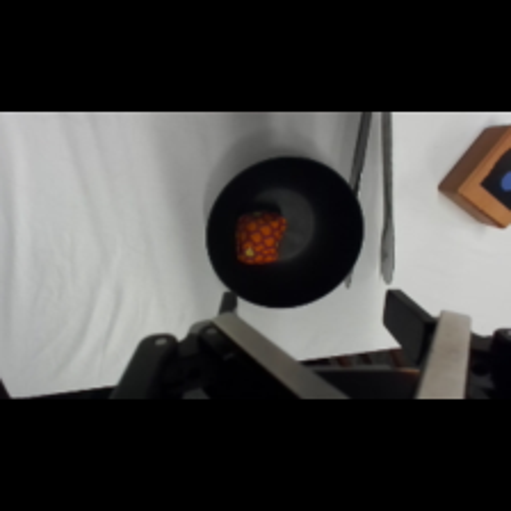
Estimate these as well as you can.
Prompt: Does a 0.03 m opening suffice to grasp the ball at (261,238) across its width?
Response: no

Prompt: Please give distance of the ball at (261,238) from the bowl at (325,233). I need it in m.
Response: 0.085 m

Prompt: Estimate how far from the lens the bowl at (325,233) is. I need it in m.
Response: 0.353 m

